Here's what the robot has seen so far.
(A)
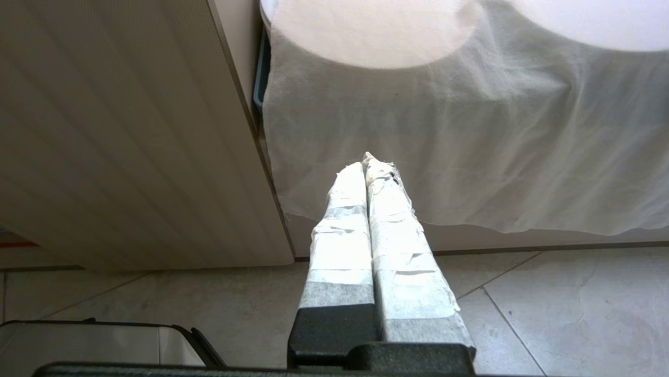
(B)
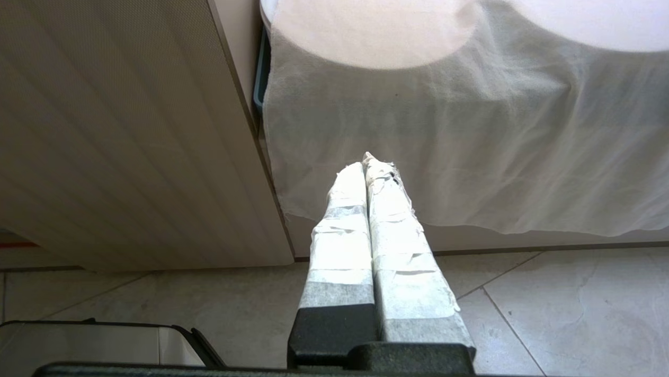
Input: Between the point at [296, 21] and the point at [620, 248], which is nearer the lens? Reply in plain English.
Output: I'd say the point at [296, 21].
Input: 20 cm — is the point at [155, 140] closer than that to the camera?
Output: nope
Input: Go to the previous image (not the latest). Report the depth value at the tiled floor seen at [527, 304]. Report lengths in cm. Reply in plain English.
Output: Around 67.2 cm.
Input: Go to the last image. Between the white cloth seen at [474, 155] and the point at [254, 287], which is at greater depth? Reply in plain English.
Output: I'd go with the point at [254, 287].
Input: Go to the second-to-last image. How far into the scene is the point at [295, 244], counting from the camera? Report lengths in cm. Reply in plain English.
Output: About 61.7 cm from the camera.
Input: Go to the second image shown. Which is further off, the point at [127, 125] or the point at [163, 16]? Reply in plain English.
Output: The point at [127, 125] is the more distant one.
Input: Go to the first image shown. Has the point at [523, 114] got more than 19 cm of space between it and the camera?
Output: yep
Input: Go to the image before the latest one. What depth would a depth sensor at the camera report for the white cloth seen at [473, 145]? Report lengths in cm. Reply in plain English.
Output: Maybe 38.8 cm.
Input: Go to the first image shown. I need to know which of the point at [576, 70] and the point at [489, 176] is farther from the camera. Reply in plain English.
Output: The point at [489, 176], I'd say.
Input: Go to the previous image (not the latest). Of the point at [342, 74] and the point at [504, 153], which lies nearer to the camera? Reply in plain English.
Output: The point at [342, 74] is closer.
